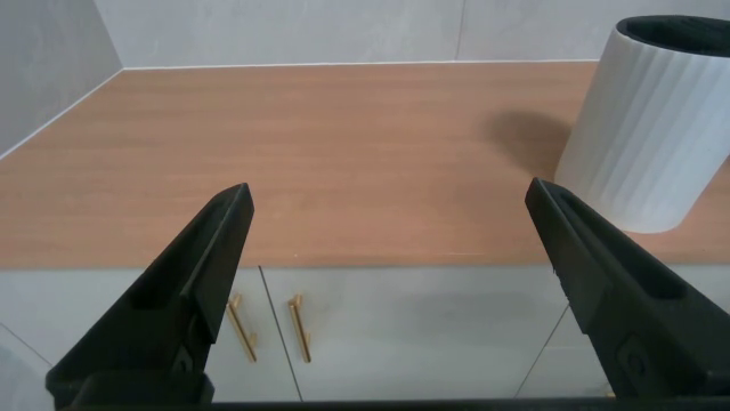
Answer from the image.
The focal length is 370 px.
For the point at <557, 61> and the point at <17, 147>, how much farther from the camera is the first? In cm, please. 28.0 centimetres.
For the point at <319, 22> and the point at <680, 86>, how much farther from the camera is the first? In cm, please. 46.2 centimetres.
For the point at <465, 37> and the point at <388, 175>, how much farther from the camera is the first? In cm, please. 30.2 centimetres.
